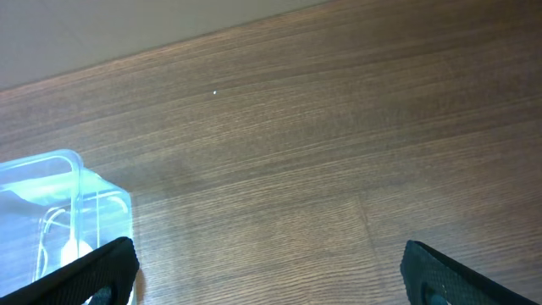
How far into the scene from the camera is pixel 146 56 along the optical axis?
0.405m

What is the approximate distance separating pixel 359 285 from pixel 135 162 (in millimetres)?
291

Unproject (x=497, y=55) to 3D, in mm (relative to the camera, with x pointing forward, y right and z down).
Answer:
(350, 295, -124)

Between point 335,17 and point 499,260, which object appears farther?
point 335,17

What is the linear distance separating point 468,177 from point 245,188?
0.246m

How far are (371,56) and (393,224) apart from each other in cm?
22.0

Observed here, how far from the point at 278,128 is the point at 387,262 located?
0.188m

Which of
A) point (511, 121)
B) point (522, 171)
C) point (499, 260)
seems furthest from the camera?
point (511, 121)

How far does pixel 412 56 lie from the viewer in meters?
0.362

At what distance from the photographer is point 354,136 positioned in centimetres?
32.7

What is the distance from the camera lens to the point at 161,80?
38.5 centimetres

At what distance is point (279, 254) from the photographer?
0.936 feet

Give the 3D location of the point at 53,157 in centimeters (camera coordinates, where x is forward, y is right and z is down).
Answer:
(23.9, -18.9, 0.5)

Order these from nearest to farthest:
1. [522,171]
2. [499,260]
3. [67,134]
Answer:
[499,260] < [522,171] < [67,134]

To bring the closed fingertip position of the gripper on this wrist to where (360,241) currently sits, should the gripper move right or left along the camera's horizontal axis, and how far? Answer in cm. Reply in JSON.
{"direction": "right", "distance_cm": 9.5}

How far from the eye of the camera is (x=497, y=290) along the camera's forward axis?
0.200ft

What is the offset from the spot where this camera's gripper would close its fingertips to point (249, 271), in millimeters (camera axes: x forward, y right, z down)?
(187, -19, 89)

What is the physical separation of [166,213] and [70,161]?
0.370 feet

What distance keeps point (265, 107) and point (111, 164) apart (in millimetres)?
207

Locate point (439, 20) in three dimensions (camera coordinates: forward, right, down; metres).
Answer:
(0.380, 0.239, -0.182)

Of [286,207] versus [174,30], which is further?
[174,30]

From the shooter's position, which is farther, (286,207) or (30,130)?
(30,130)

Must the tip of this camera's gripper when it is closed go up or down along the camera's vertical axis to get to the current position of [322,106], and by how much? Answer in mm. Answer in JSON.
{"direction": "up", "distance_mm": 92}

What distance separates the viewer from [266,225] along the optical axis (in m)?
0.298

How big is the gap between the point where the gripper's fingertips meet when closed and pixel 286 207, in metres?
0.211

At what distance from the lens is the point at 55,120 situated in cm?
37.7

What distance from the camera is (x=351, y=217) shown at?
29.3cm
